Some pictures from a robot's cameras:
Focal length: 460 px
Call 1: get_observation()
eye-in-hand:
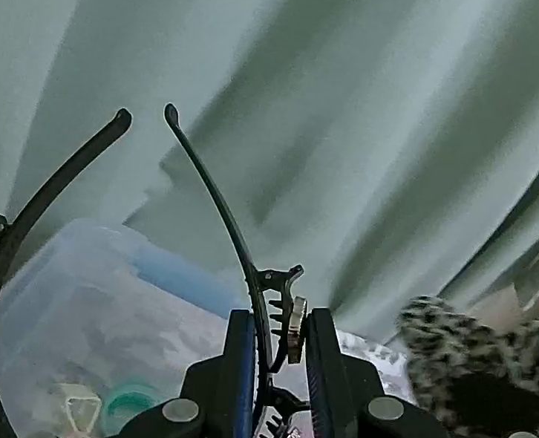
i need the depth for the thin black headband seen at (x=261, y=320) It's roughly 120 millimetres from the lens.
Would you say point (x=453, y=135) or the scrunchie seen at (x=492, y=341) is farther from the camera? The more distant is point (x=453, y=135).
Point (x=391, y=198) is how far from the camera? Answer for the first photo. 566 millimetres or so.
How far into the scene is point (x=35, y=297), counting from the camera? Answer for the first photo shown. About 283 millimetres from the camera.
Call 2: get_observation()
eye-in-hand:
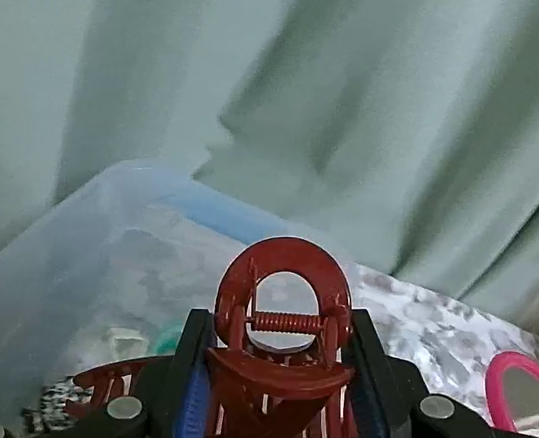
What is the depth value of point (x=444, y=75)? Looks like 454 millimetres.
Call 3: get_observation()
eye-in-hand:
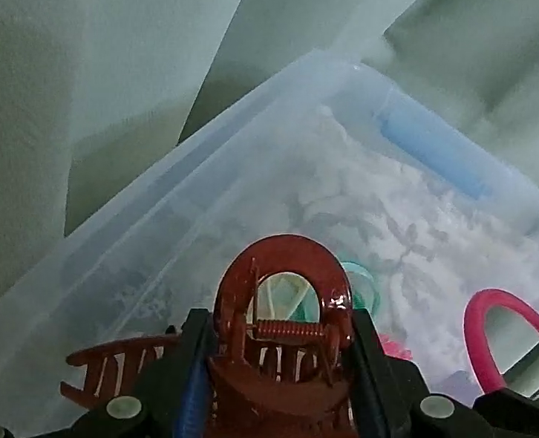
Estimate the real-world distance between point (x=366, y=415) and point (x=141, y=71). Looks like 226 millimetres.
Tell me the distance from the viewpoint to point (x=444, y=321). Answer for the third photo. Approximately 393 millimetres.
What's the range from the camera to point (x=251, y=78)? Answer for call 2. Approximately 513 millimetres.
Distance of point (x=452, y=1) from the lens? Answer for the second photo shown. 392 millimetres.
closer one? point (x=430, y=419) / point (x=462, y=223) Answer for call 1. I'd say point (x=430, y=419).
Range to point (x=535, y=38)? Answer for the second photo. Roughly 416 millimetres from the viewpoint.
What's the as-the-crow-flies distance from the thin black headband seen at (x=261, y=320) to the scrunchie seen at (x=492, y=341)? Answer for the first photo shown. Approximately 98 millimetres.
